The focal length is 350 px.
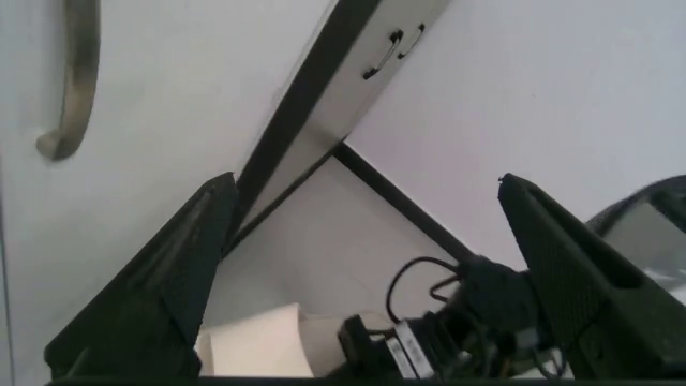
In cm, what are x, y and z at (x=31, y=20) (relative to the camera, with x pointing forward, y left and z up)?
(13.3, 11.7, 6.7)

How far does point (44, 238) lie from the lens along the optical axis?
191 mm

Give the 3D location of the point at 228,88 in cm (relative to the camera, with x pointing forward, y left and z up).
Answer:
(29.8, 9.4, 9.2)

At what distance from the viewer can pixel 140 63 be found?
19.5 cm

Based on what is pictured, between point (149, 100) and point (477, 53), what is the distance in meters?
1.23

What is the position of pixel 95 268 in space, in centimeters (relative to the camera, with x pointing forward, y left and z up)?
(25.1, 17.5, -5.2)

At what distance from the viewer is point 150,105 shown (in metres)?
0.22

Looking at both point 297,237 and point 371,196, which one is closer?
point 297,237

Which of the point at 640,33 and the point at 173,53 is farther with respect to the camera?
the point at 640,33

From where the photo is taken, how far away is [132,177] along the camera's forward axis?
0.24 meters

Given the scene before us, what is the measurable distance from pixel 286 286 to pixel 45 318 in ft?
2.68

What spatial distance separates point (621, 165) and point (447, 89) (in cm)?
65.9

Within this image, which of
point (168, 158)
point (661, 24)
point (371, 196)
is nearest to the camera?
point (168, 158)

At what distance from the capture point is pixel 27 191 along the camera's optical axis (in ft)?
0.55

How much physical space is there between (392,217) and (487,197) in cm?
39.4

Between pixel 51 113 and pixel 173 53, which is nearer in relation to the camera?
pixel 51 113

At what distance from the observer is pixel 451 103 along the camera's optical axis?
1.30m

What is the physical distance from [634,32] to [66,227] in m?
1.43

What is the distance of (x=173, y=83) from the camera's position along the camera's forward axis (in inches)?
8.98

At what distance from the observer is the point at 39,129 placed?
0.16 m

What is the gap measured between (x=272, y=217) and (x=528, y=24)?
1038 mm

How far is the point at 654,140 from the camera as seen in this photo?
1.15 metres

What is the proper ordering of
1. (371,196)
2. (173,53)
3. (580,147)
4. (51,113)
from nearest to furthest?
(51,113) → (173,53) → (580,147) → (371,196)
